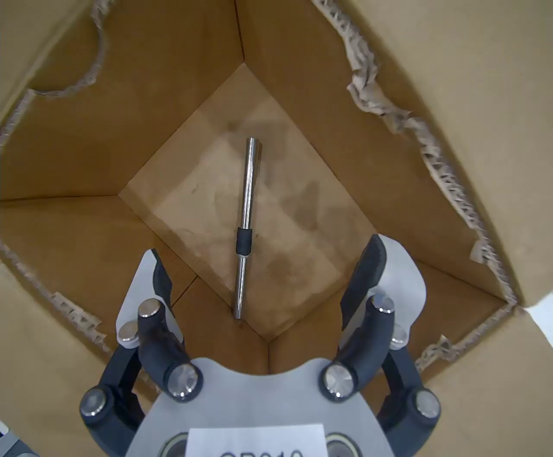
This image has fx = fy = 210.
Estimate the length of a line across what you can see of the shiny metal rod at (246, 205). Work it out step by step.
Real size ≈ 22.6 cm
Edges: (237, 319), (252, 137)
Apparent size = √((252 − 237)² + (319 − 137)²) = 183 px
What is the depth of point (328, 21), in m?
0.094
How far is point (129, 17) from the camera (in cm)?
10.8
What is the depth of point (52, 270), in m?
0.140
